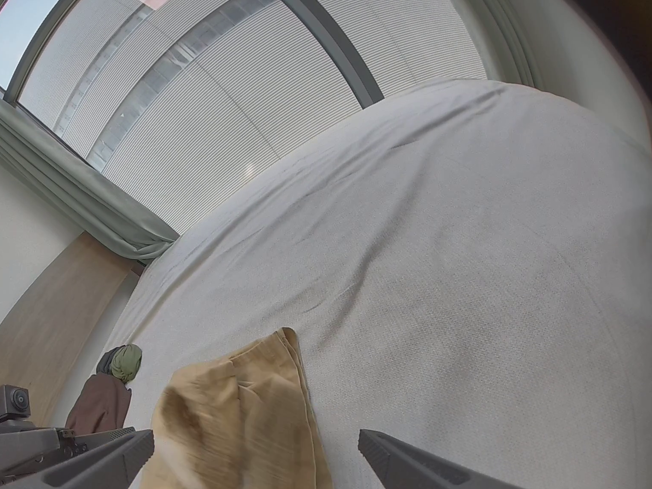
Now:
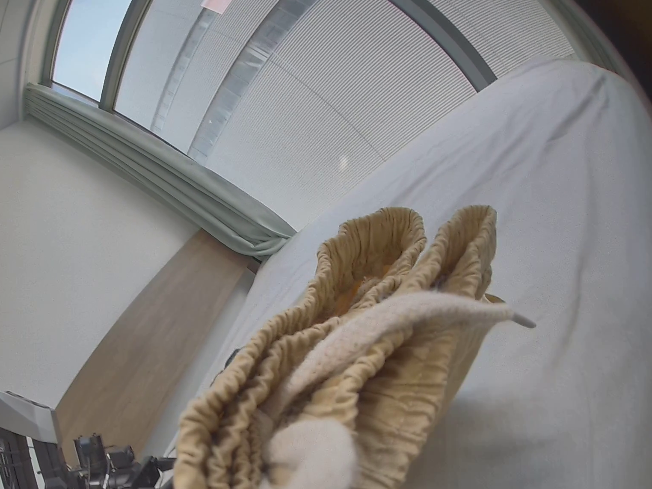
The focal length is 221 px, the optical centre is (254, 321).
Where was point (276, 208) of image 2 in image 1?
[161, 213]
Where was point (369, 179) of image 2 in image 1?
[244, 189]
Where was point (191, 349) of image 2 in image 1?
[71, 357]
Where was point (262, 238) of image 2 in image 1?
[145, 241]
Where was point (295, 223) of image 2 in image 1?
[179, 227]
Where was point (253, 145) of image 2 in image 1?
[141, 149]
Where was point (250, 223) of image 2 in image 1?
[134, 226]
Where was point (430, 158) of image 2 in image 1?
[291, 171]
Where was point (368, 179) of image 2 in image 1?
[244, 189]
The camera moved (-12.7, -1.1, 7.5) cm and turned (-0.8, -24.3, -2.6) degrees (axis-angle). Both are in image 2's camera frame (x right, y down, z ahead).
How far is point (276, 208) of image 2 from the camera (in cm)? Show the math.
Match in image 1: (161, 213)
Lens distortion: too large to triangulate
Depth ≈ 125.3 cm
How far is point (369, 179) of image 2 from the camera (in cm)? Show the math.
Match in image 1: (244, 189)
Lens distortion: too large to triangulate
Depth ≈ 79.5 cm
